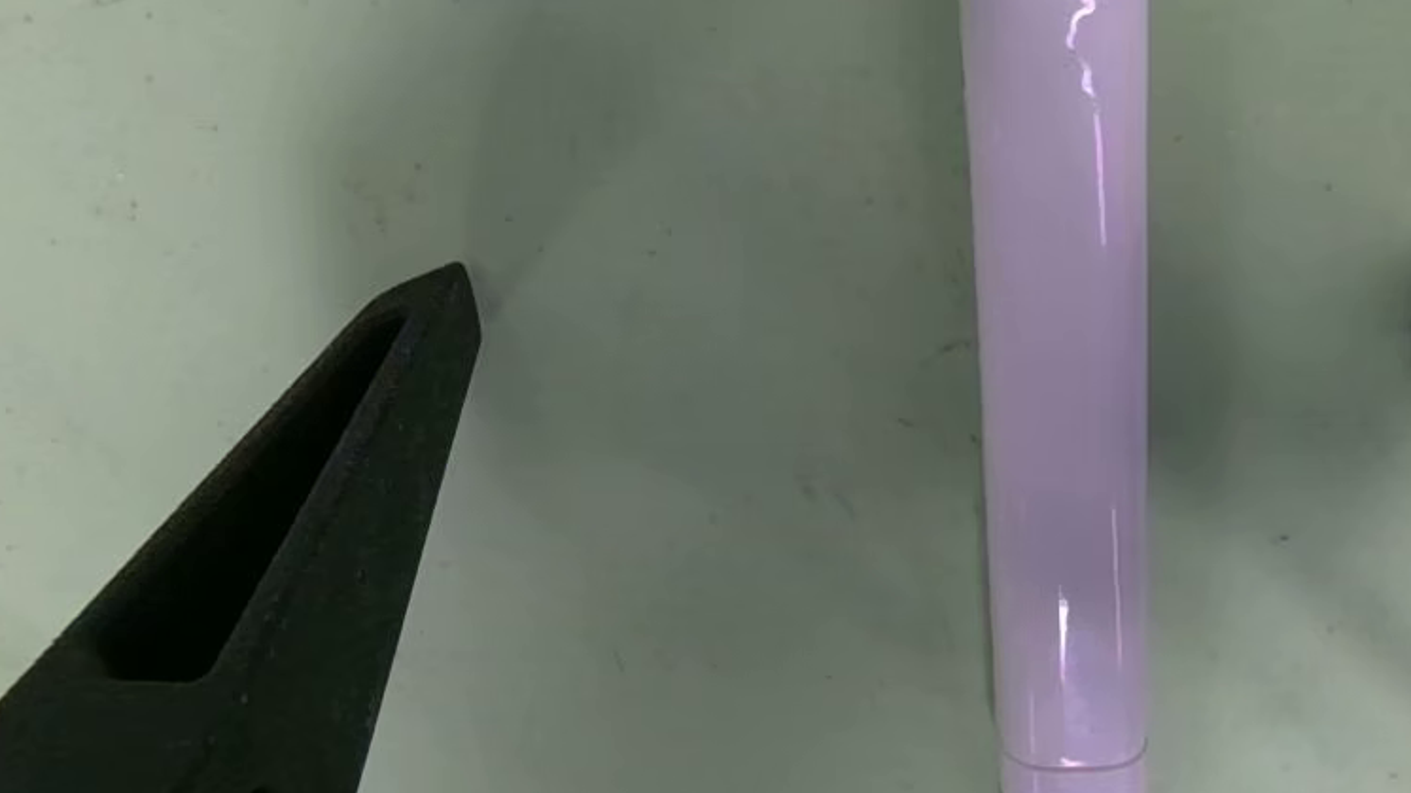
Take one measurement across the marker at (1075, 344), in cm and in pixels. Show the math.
Physical span ≈ 1.5 cm
Edge pixels: (979, 348), (1147, 342)
Span in pixels = √((1147 − 979)² + (348 − 342)²) = 168 px
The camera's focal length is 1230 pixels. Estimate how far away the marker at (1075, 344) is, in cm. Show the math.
Depth = focal length × physical span / span in pixels = 1230 × 1.5 / 168 = 11.0 cm
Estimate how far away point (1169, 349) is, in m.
0.122
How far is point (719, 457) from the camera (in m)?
0.127
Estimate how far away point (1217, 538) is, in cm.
12.8
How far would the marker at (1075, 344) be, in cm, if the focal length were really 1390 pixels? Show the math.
Depth = focal length × physical span / span in pixels = 1390 × 1.5 / 168 = 12.4 cm
